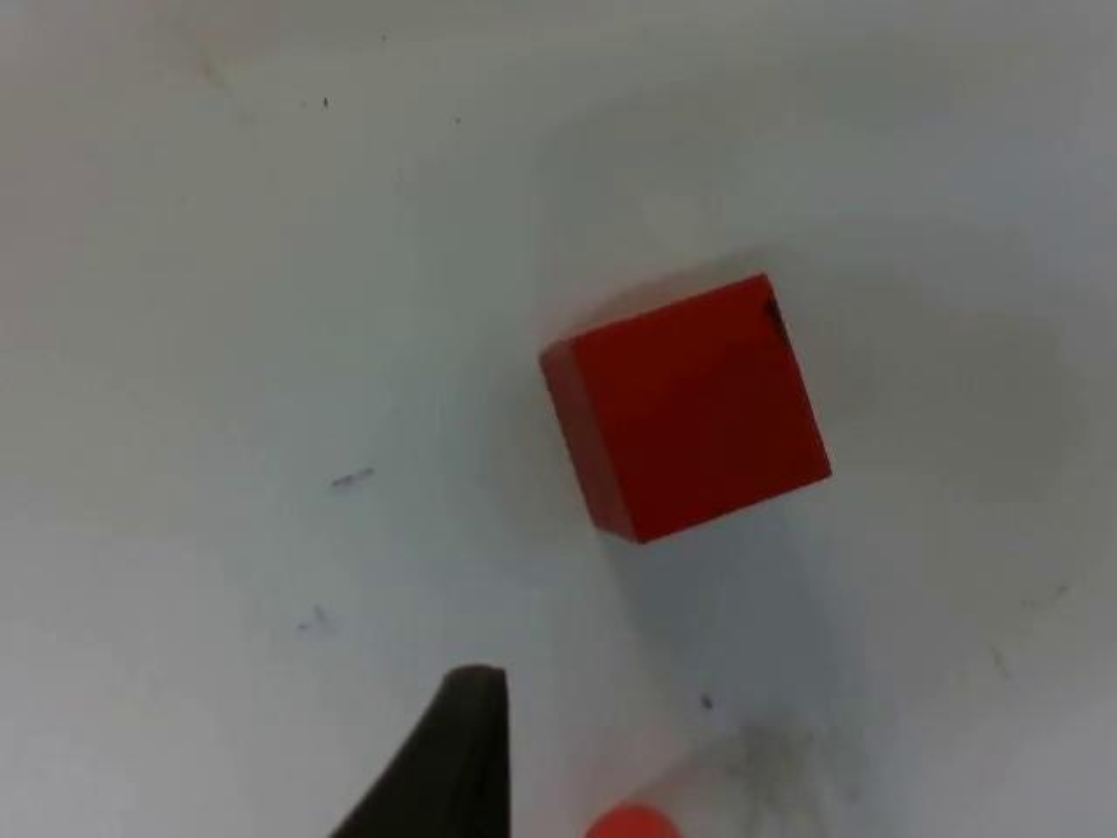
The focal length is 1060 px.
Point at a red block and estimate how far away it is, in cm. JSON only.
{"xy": [681, 400], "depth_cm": 23.8}
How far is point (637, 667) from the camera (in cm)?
28.6
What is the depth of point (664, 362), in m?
0.237
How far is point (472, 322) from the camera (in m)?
0.278
